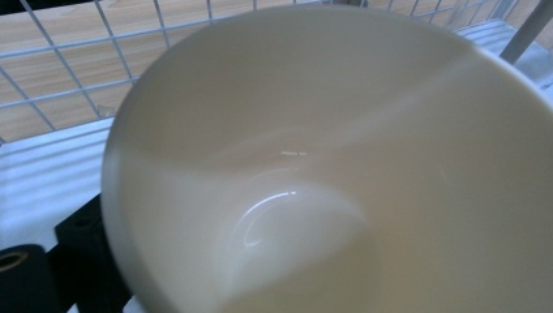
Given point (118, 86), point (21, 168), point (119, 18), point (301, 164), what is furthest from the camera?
point (119, 18)

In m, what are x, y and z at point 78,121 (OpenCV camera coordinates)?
(-0.131, -0.023, 0.186)

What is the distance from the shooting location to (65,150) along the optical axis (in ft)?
0.505

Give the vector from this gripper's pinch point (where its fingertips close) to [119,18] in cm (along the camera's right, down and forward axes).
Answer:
(-15.2, -13.2, 14.1)

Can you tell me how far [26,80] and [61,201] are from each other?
0.131 metres

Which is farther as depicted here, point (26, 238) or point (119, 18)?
point (119, 18)

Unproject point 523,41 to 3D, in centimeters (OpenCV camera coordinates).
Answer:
(14.2, -6.7, 16.2)

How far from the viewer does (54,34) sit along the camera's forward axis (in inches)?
9.32

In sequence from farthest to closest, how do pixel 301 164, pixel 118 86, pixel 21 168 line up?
pixel 118 86
pixel 21 168
pixel 301 164

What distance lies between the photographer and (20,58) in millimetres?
220

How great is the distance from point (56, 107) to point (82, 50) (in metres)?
0.065

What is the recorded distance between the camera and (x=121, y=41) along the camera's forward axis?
0.235 m

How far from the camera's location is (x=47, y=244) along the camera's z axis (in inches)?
4.92

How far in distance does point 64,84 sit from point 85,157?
0.305 ft

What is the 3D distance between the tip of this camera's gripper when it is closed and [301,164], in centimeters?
0.6

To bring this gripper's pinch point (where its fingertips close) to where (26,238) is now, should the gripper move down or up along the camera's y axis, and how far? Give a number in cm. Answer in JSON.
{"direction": "down", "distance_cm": 2.9}

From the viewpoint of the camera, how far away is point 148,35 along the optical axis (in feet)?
0.790

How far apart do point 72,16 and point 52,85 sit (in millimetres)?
91

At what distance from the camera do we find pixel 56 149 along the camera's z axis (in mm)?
154

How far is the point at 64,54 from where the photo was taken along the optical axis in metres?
0.225

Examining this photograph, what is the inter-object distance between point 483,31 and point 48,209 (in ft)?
1.095

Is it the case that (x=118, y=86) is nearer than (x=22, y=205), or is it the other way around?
(x=22, y=205)

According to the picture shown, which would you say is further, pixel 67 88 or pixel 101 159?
pixel 67 88

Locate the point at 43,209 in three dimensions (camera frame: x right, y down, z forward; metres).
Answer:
(-0.112, 0.025, 0.134)

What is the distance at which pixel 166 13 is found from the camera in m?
0.261

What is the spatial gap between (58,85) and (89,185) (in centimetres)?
11.3
